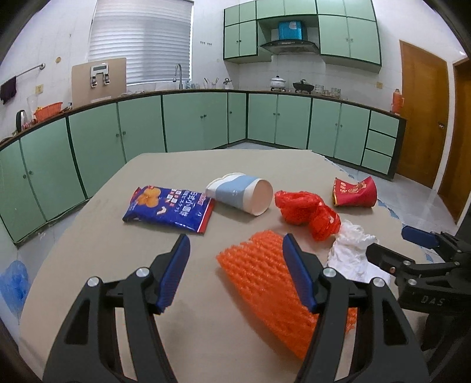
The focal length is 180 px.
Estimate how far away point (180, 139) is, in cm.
167.2
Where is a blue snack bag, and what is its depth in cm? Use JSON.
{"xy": [170, 207], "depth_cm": 23.3}
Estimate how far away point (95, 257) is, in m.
0.161
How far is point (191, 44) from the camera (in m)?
1.772
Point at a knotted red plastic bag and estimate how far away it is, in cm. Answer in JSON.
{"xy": [306, 210], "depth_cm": 19.9}
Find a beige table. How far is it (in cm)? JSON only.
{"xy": [188, 165], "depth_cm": 40.6}
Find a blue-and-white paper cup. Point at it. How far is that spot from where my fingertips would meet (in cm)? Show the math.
Where the fingertips would meet: at (237, 240), depth ≈ 13.1 cm
Blue-and-white paper cup: at (241, 192), depth ≈ 22.9 cm
Forward = object depth - fingertip depth = 22.9 - 13.1 = 9.8 cm
Right of the fingertips ≈ 0.5 cm
Down from the fingertips ≈ -3.6 cm
Total distance = sqrt(forward^2 + right^2 + down^2) = sqrt(9.8^2 + 0.5^2 + (-3.6)^2) = 10.5 cm
